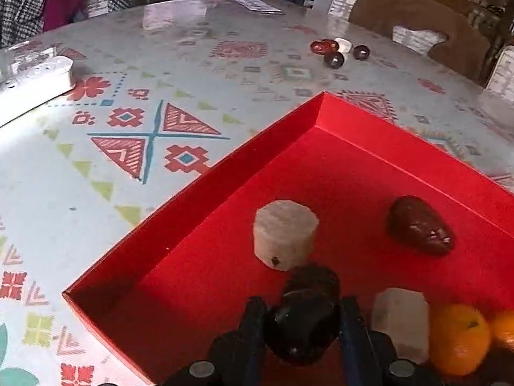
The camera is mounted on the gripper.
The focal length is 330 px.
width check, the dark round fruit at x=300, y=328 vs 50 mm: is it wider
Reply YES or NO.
NO
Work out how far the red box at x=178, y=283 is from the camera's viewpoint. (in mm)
146
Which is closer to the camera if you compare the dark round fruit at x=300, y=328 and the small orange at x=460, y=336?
dark round fruit
